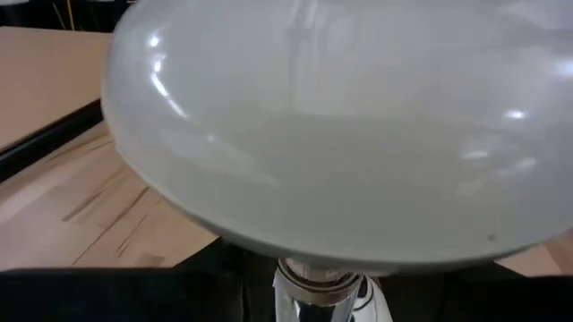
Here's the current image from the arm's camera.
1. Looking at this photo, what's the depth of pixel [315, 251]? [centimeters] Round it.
4 centimeters
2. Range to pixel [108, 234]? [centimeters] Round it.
23 centimeters
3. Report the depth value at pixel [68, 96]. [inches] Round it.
18 inches
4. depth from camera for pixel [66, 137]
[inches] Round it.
13 inches
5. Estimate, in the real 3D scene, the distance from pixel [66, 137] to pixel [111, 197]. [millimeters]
142 millimeters
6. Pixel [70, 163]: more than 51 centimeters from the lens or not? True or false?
false
